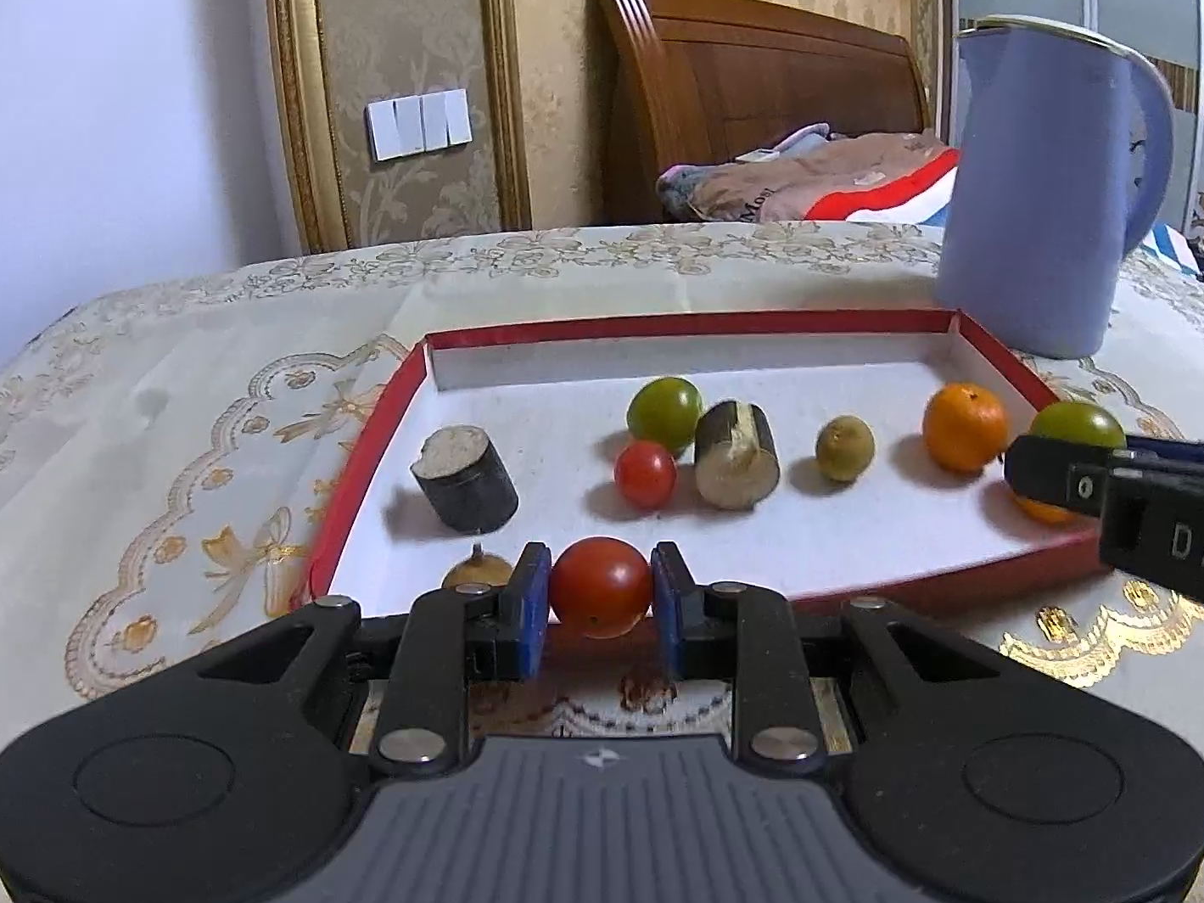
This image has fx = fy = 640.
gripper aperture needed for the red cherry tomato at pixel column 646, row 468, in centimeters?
2.6 centimetres
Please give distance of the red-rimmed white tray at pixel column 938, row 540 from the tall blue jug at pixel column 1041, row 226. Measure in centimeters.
26.1 centimetres
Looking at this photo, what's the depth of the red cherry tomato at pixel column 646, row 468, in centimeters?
25.4 centimetres
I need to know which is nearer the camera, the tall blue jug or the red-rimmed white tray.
the red-rimmed white tray
